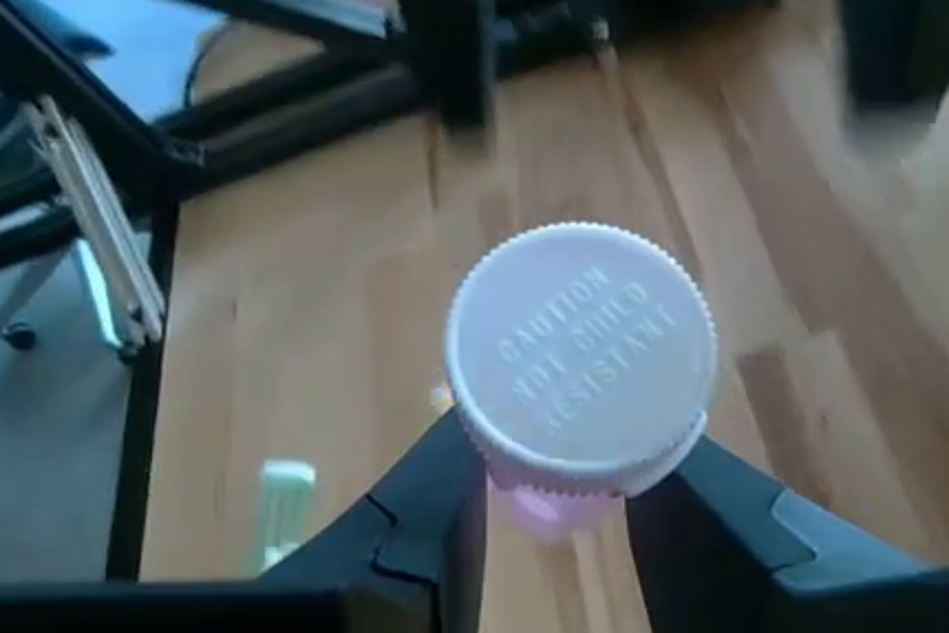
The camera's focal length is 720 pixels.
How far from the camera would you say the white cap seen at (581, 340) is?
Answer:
6.8 cm
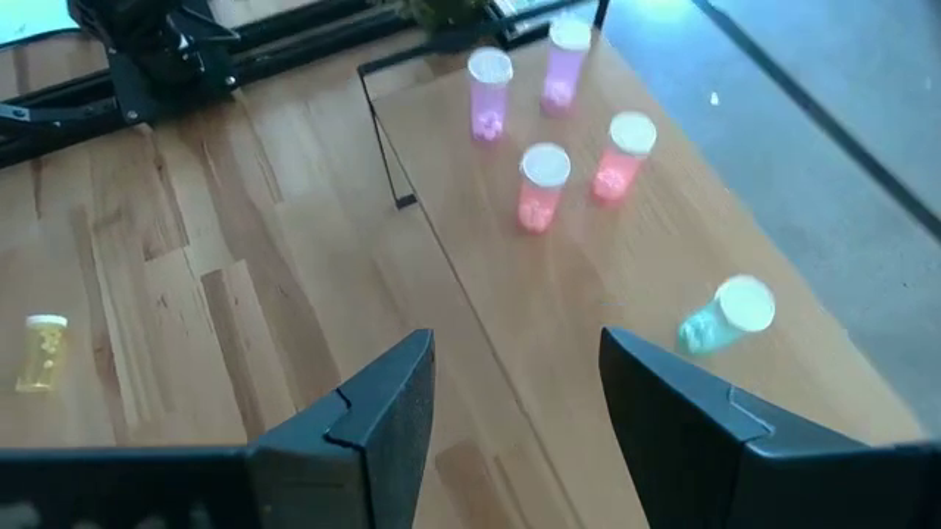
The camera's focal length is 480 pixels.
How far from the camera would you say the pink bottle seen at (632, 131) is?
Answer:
27.2 cm
